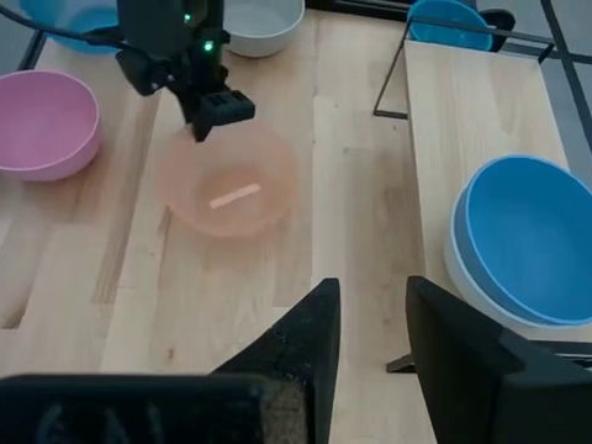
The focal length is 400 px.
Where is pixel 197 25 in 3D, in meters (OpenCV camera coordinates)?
(-0.094, -0.190, 0.396)

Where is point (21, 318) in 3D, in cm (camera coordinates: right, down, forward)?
(-30.6, 10.9, 47.4)

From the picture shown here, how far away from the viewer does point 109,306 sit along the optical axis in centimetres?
48.7

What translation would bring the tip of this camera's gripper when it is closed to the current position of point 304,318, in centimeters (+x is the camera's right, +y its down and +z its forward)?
(-1.9, 0.0, -2.9)

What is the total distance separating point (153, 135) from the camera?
1.949ft

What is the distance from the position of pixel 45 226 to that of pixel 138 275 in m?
0.135

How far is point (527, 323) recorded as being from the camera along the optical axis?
0.295 metres

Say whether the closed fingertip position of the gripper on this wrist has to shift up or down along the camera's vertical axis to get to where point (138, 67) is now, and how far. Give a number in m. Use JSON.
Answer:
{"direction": "up", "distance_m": 0.174}

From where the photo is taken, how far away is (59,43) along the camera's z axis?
64.6cm

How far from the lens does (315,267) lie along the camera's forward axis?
20.79 inches

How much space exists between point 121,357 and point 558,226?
479 mm

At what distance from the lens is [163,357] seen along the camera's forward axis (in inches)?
18.38

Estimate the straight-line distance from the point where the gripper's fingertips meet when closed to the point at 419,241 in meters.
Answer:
0.312

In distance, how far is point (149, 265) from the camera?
51.1 cm

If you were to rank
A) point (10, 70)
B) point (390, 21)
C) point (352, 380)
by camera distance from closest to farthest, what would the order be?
point (352, 380) → point (10, 70) → point (390, 21)

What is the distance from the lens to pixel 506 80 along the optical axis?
0.506 m

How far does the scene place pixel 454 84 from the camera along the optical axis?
1.620ft

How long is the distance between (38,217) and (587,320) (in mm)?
599

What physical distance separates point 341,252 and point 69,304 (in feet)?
1.089

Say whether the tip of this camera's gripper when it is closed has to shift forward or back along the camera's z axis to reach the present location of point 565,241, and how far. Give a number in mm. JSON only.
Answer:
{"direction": "forward", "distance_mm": 243}

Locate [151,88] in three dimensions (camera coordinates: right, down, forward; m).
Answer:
(-0.150, -0.140, 0.432)

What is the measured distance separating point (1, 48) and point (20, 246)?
0.339 meters

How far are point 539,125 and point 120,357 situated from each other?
0.575 m

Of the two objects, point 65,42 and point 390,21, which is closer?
point 65,42

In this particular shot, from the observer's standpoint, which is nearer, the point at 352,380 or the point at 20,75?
the point at 352,380

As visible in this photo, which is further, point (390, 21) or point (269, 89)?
point (390, 21)

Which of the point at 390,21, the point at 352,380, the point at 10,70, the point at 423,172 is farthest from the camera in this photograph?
the point at 390,21
